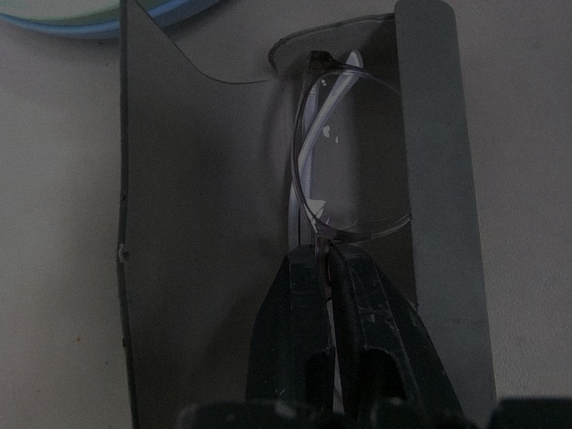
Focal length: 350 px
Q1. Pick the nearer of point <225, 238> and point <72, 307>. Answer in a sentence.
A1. Comparing point <225, 238> with point <72, 307>, the nearer to the camera is point <225, 238>.

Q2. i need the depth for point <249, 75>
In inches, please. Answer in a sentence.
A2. In this image, the depth of point <249, 75> is roughly 5.9 in.

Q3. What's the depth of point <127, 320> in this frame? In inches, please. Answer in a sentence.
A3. The range from the camera to point <127, 320> is 2.6 in.

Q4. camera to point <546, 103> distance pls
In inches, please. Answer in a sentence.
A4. The depth at point <546, 103> is 4.8 in.

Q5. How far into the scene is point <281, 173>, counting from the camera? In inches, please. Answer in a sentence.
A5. Seen from the camera, point <281, 173> lies at a depth of 5.2 in.

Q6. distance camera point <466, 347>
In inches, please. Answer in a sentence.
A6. Point <466, 347> has a depth from the camera of 3.6 in.

